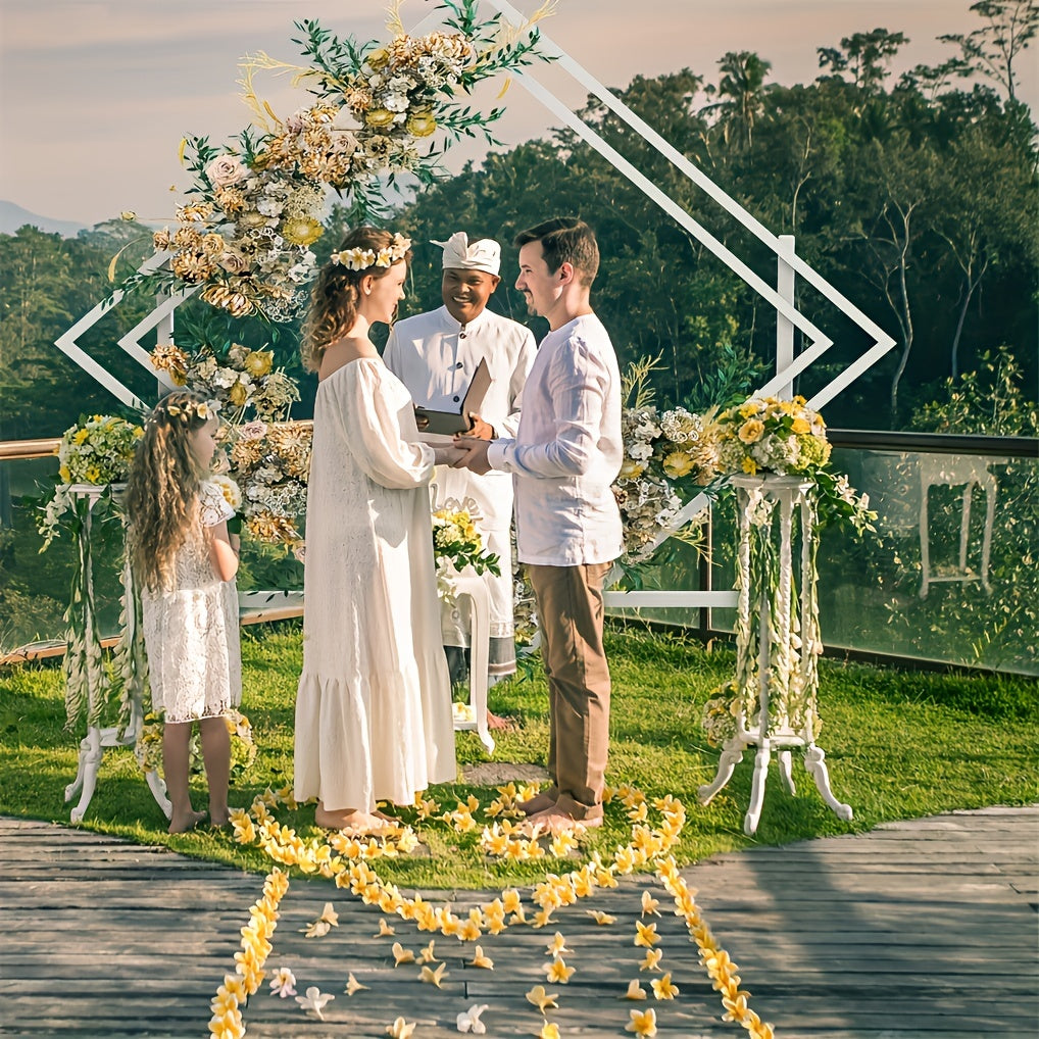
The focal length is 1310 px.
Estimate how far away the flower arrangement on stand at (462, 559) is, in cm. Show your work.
Edge pixels: (452, 507), (452, 601)
Physical size ≈ 34.1 cm
Apparent size = 601 − 507 = 94 px
Depth = focal length × physical size ÷ apparent size = 1310 × 34.1 ÷ 94 = 475.2 cm
